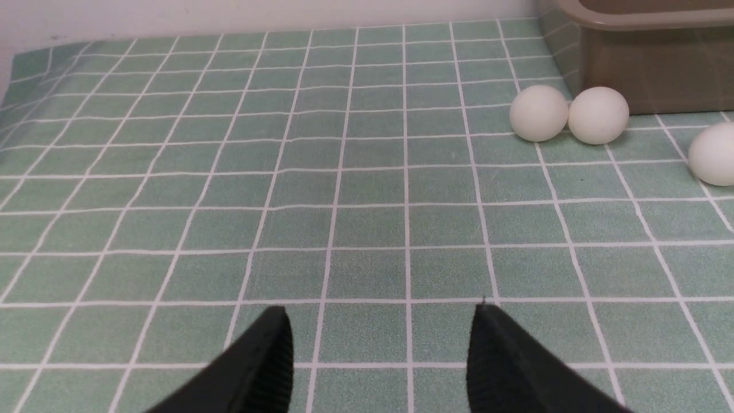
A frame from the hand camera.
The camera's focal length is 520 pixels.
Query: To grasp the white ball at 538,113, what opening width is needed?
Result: 39 millimeters.
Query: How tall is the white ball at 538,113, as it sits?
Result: 36 millimeters.
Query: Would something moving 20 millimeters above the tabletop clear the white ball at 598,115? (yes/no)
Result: No.
